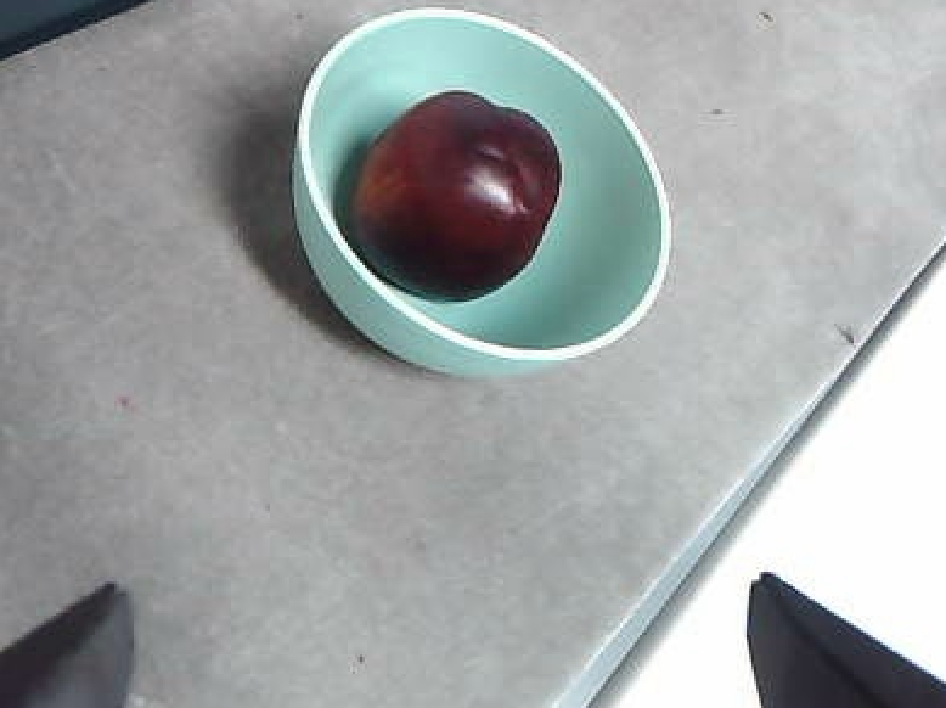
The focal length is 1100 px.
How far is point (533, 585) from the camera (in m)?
0.34
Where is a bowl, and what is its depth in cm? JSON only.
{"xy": [589, 283], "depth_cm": 35.4}
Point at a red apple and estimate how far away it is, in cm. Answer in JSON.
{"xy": [460, 178], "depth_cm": 31.5}
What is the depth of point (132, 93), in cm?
35.4
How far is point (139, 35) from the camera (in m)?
0.36
